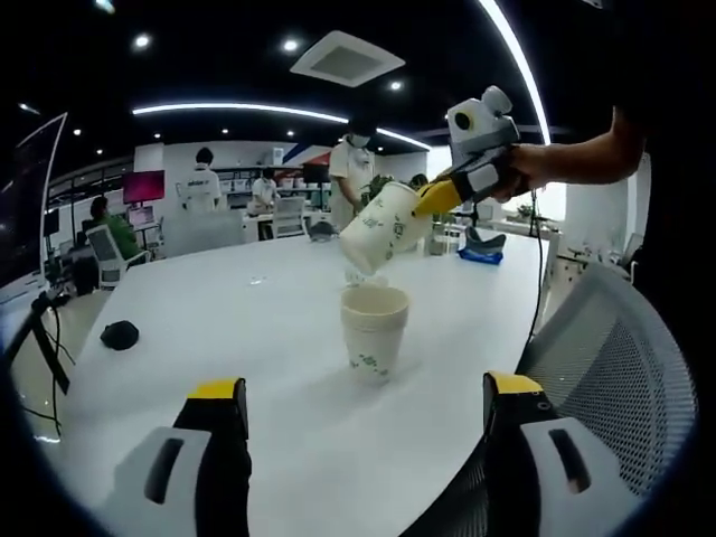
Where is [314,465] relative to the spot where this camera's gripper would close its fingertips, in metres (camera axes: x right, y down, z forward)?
(-0.039, 0.123, 0.025)

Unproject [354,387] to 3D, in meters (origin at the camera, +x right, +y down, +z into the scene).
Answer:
(-0.010, 0.142, 0.254)

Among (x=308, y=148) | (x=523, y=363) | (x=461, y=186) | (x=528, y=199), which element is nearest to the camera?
(x=461, y=186)

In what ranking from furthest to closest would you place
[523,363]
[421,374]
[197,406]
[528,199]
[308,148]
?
[308,148]
[528,199]
[523,363]
[421,374]
[197,406]

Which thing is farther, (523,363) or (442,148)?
(442,148)

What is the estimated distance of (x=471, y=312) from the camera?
0.432 m

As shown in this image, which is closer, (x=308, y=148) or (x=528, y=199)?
(x=528, y=199)

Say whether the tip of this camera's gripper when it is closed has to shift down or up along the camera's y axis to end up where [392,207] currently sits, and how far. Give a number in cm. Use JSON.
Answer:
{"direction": "up", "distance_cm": 10.8}

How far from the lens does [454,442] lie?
16.9 centimetres

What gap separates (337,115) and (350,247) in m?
4.457

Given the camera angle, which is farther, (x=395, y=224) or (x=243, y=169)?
(x=243, y=169)

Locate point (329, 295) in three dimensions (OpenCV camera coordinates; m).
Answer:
(-0.074, 0.064, 0.519)

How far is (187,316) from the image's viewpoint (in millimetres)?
382

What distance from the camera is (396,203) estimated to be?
225 millimetres

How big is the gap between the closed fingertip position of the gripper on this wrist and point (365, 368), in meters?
0.137

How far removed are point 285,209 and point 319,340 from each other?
115.99 inches

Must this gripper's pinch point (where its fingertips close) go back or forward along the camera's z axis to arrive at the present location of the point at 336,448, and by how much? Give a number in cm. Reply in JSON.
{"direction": "forward", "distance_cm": 4.7}

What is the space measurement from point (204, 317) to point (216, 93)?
3909 millimetres

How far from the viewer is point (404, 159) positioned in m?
6.153

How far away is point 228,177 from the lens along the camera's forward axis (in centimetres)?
417.2

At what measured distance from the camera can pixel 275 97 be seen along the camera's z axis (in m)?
3.055

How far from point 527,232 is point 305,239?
10.061 ft

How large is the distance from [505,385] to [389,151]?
22.450 feet

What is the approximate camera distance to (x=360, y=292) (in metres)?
0.273

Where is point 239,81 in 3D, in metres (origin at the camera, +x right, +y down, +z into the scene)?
(-1.778, -2.687, 2.279)

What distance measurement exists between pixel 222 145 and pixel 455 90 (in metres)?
4.721

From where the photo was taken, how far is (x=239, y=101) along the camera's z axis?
2.842m
